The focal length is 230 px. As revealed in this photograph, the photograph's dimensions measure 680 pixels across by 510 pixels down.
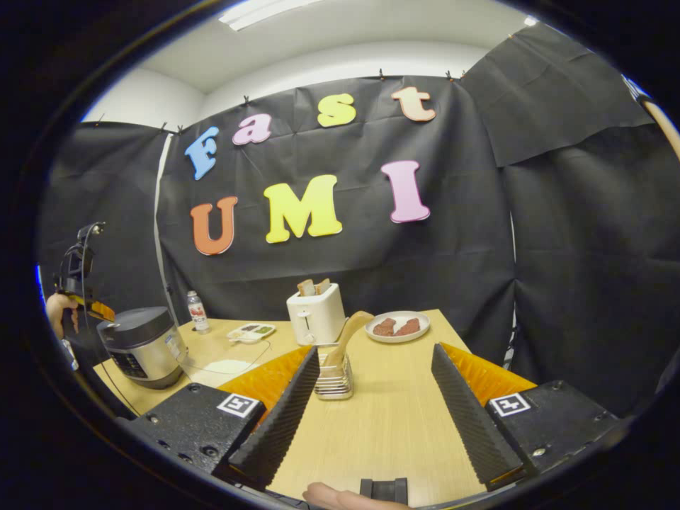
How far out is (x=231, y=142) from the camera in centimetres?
105.8

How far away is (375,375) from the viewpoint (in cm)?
42.8

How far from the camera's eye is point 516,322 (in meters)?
0.788

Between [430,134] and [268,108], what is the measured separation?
940 millimetres

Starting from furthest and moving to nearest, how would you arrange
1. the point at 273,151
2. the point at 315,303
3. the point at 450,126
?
the point at 273,151 > the point at 450,126 > the point at 315,303

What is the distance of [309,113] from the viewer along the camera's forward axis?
3.344ft

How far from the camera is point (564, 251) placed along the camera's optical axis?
1.638 ft

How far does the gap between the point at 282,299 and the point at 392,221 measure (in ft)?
2.052

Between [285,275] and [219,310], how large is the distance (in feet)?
1.503

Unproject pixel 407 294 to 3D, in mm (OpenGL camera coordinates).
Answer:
(281, -188, -905)

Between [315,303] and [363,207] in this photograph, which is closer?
[315,303]

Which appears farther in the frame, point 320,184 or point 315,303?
point 320,184

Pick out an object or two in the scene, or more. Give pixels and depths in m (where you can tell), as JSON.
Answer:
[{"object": "wire chopstick holder", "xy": [333, 377]}, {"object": "wooden table", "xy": [384, 425], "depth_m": 0.257}, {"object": "wooden spoon", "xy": [345, 335], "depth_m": 0.353}, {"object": "rice cooker", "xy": [142, 345]}, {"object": "white toaster", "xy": [316, 318], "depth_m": 0.615}]

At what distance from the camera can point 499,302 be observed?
814mm

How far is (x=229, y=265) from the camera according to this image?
1040 mm

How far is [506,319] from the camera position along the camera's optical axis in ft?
2.659

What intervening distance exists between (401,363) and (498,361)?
83.9 cm

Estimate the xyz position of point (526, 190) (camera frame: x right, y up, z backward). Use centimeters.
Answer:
(73.9, 31.2, -65.3)
